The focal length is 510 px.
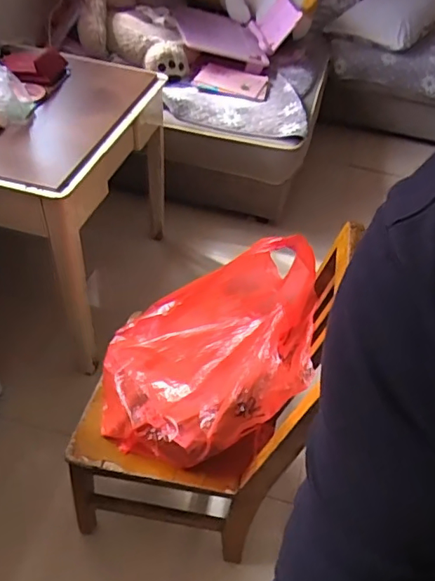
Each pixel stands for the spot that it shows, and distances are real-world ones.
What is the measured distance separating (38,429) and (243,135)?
120.0 cm

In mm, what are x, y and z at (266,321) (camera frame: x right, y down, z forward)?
(81, 51, 848)

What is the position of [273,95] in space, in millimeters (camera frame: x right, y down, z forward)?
(223, -766, 1999)

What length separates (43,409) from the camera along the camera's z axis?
1.362 meters

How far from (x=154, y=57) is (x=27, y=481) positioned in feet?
4.947

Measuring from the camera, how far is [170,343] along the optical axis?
89.2 cm

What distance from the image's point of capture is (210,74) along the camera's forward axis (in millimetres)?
2061

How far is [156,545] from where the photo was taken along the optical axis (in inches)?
47.12

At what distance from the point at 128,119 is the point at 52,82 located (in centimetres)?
26.9

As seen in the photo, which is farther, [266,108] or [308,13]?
[308,13]

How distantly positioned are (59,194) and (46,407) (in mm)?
601

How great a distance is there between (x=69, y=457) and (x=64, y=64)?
1.059 metres

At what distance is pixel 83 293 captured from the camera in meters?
1.373

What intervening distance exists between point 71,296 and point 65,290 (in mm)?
32

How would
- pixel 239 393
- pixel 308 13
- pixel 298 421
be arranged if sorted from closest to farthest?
pixel 298 421 < pixel 239 393 < pixel 308 13

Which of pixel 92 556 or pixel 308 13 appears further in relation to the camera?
pixel 308 13

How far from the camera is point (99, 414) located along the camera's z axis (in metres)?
0.950

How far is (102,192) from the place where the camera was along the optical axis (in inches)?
51.31

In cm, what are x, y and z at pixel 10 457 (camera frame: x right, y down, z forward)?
(-51.0, 40.9, 128.0)

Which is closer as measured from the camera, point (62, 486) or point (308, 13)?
point (62, 486)

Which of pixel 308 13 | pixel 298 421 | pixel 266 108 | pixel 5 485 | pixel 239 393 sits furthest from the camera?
pixel 308 13

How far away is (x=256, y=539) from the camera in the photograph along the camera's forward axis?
1.232 meters

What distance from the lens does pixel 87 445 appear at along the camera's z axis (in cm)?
93.0
